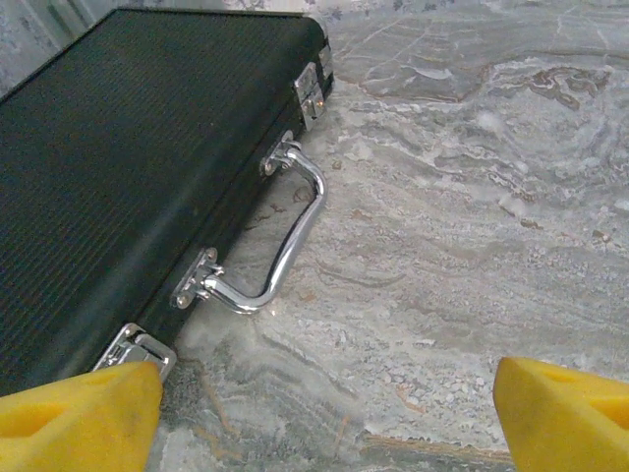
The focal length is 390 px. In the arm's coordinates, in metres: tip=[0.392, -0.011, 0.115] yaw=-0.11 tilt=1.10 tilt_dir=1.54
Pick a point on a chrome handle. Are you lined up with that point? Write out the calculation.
Chrome handle: at (295, 231)
Spot straight below the gripper: (358, 448)
Error right in the picture ≈ -0.031 m
Error up in the picture ≈ 0.115 m
Picture right, in the arm's axes = (cos(yaw), sin(yaw)) = (cos(-0.11), sin(-0.11)) = (0.994, -0.110)
Picture up, in the arm's axes = (-sin(yaw), cos(yaw)) = (0.110, 0.994)
Move = error right × picture right + error up × picture up = -0.031 × (0.994, -0.110) + 0.115 × (0.110, 0.994) = (-0.018, 0.118) m
New position = tip + move = (0.392, -0.011) + (-0.018, 0.118) = (0.374, 0.107) m
Distance to move = √((-0.018)² + 0.118²) = 0.119 m
Lined up (within 0.02 m)? 0.119 ≥ 0.02, so no
